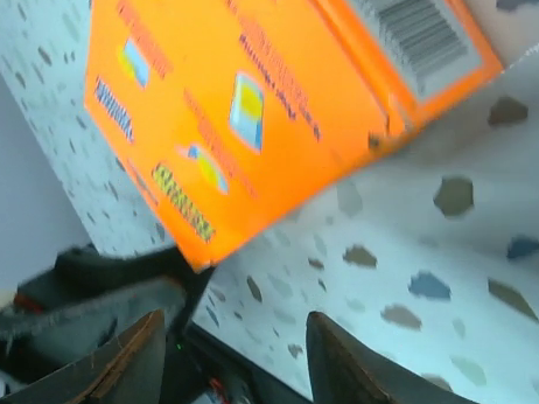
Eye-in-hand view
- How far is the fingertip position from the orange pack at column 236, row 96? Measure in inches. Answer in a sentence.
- The gap is 2.7 in.
